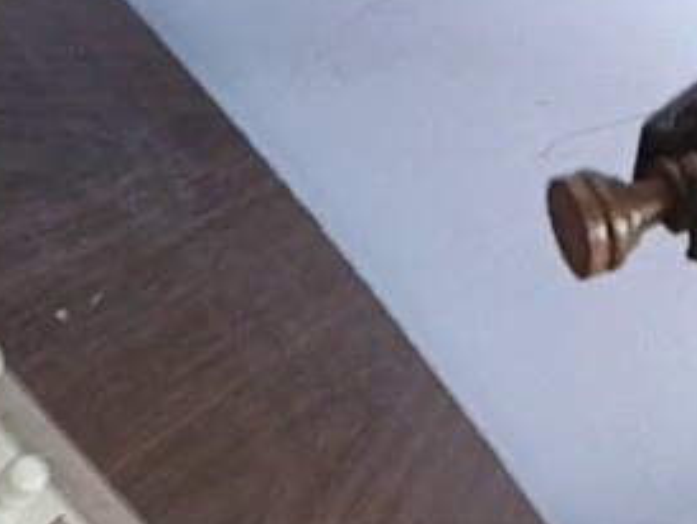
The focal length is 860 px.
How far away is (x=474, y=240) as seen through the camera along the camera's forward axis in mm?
580

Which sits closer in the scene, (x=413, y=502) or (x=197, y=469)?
(x=197, y=469)

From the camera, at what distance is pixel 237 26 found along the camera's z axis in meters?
0.598

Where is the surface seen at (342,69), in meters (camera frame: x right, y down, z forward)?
(-0.002, -0.132, 0.584)

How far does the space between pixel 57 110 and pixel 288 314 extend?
0.516ft

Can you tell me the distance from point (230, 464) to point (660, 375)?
0.347 meters

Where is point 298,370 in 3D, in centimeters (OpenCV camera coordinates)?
(-2.4, 5.3, 41.7)

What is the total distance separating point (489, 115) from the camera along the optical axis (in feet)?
1.836

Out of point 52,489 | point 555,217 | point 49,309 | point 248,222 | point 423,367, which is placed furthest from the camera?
point 423,367

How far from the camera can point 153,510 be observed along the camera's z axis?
28.7 centimetres

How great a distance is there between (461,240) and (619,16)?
184 millimetres

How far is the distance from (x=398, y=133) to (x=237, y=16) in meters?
0.142

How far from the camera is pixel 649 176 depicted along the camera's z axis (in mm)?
128

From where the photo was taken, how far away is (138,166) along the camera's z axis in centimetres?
42.2

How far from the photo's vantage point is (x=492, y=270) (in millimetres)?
581

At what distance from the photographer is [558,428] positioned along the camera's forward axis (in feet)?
1.941

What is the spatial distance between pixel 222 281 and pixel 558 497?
1.079ft

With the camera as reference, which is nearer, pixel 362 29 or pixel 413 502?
pixel 413 502

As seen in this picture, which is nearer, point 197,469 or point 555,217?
point 555,217

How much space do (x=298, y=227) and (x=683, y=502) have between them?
13.33 inches

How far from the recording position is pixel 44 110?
39.2 centimetres

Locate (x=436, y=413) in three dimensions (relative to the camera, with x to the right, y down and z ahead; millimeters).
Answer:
(53, 89, 507)

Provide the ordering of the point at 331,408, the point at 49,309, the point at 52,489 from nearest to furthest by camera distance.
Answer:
the point at 52,489 → the point at 49,309 → the point at 331,408
